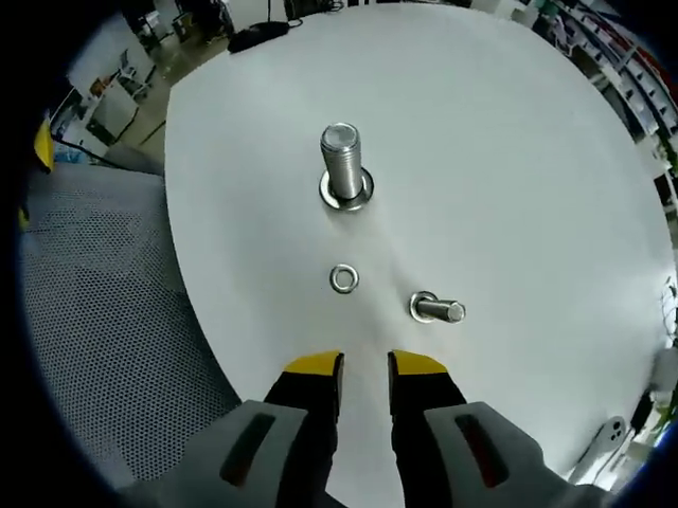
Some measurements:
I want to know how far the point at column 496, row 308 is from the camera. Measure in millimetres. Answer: I'd say 142 millimetres.
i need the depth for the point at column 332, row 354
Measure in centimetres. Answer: It's 9.8 centimetres away.
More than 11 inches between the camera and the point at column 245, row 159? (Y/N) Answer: N
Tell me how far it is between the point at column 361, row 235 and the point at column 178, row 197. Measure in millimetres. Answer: It's about 189 millimetres.
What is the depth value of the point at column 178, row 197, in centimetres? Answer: Looks like 16.9 centimetres.
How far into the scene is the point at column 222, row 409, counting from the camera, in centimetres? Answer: 14.4 centimetres from the camera.
